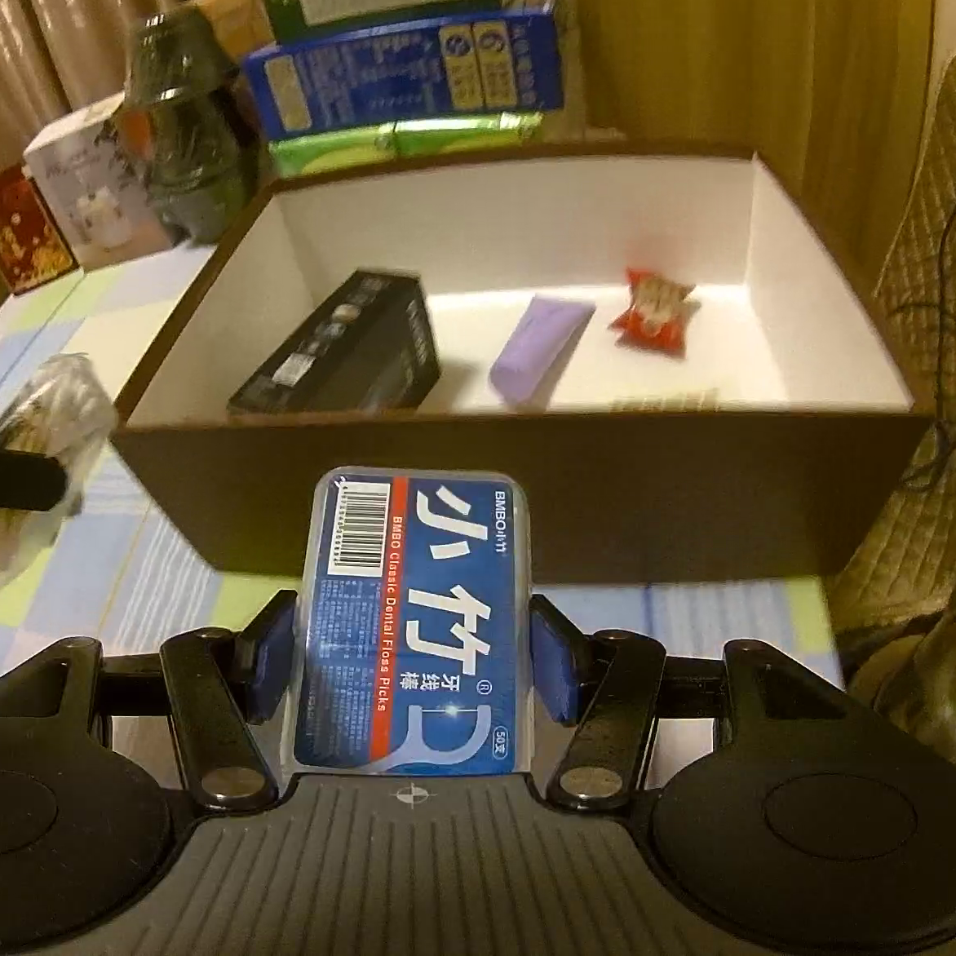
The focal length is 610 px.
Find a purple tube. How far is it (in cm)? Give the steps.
Pixel: (540, 353)
Endpoints: (512, 332), (559, 360)
Size in pixels = sqrt((559 - 512)**2 + (360 - 332)**2) = 55 px
True size ~ 3.4 cm
Distance = focal length * true size / size in pixels = 610 * 3.4 / 55 = 37.7 cm
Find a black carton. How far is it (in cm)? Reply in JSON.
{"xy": [348, 357], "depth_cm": 30.1}
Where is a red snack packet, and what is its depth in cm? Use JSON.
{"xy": [654, 308], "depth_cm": 35.7}
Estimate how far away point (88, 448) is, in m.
0.188
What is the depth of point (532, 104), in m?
0.435
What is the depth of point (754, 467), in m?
0.196
